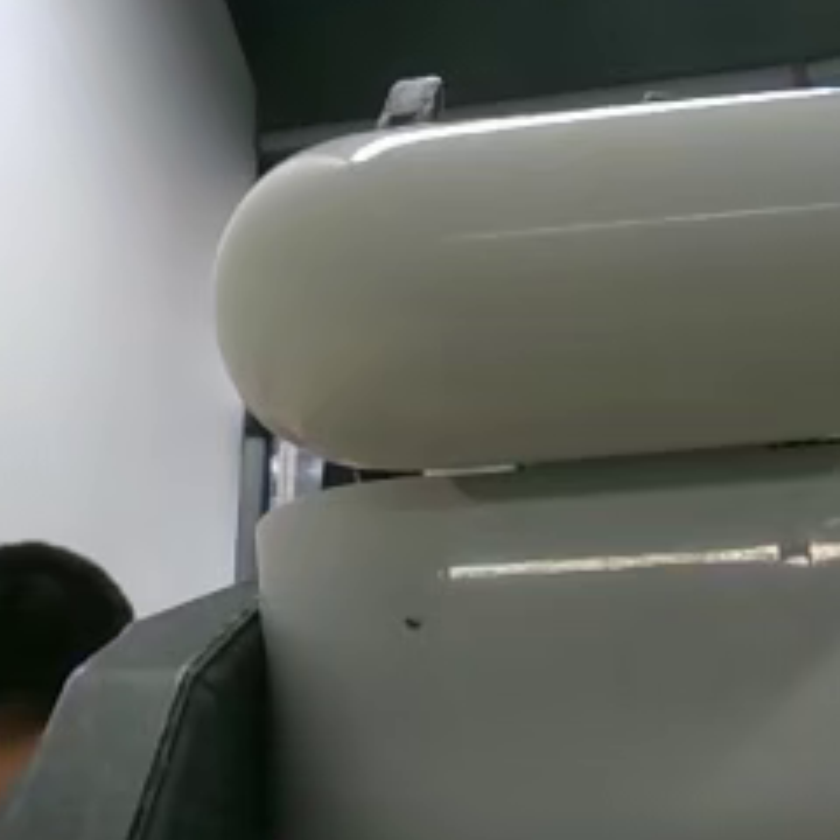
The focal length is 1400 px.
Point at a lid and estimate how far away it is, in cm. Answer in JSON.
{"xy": [638, 271], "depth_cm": 8.1}
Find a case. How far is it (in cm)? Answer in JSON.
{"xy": [645, 684], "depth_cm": 8.7}
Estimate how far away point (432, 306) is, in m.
0.082
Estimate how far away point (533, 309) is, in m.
0.082
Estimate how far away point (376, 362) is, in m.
0.083
